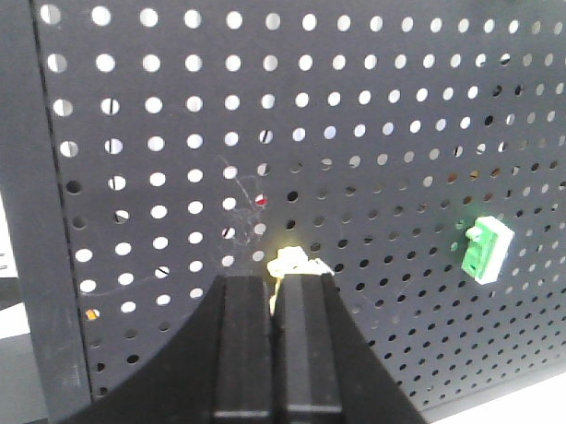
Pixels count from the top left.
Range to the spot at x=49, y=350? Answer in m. Close to 0.205 m.
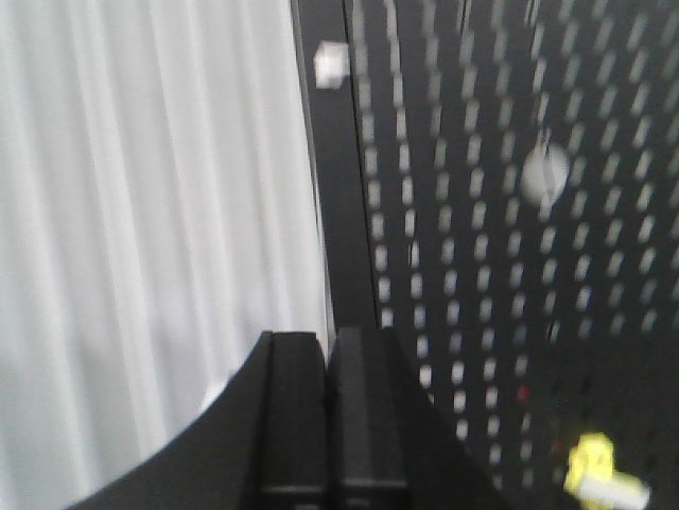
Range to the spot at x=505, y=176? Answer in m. Close to 0.242 m.
